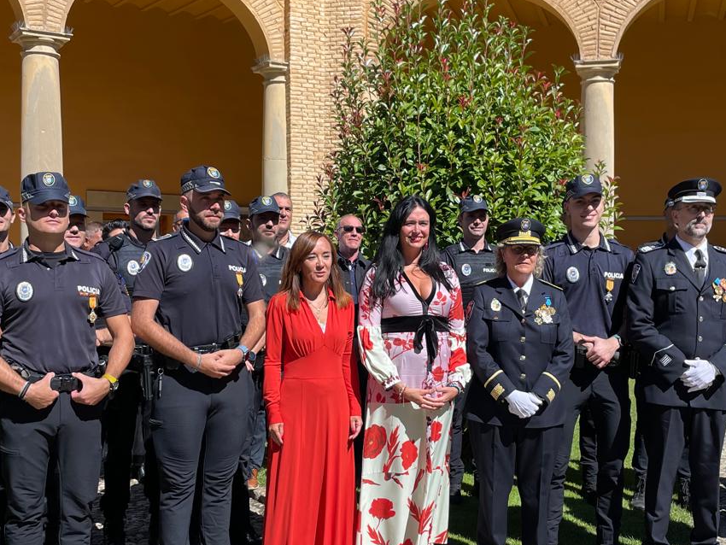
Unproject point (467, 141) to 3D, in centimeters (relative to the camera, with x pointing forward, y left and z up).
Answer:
(729, -75, 94)

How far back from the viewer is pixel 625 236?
19.8m

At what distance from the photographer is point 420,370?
5.25 metres

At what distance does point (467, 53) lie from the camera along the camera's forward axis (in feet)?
24.9

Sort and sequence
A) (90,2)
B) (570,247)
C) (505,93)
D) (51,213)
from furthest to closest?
(90,2)
(505,93)
(570,247)
(51,213)

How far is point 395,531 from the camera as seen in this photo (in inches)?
208

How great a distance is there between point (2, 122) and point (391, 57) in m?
12.8

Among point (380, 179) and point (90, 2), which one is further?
point (90, 2)

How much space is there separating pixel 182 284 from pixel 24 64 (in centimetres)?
1072

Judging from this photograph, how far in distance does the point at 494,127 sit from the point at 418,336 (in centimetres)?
264

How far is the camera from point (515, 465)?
5.42 m

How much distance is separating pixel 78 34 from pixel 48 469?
16.0m

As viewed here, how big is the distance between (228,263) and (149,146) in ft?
50.6

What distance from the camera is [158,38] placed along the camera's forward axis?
797 inches

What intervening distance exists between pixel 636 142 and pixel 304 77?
7301 millimetres

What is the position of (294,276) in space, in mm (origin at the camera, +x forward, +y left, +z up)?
(5161, 346, -21)

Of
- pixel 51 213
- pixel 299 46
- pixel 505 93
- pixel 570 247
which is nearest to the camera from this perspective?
pixel 51 213

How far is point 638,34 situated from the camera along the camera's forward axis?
20.0 meters

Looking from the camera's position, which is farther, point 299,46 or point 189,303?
point 299,46

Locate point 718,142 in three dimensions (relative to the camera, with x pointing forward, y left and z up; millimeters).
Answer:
(19790, -6971, 2546)

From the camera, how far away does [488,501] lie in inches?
209

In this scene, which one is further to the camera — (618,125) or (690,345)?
(618,125)

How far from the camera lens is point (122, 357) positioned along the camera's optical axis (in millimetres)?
4840
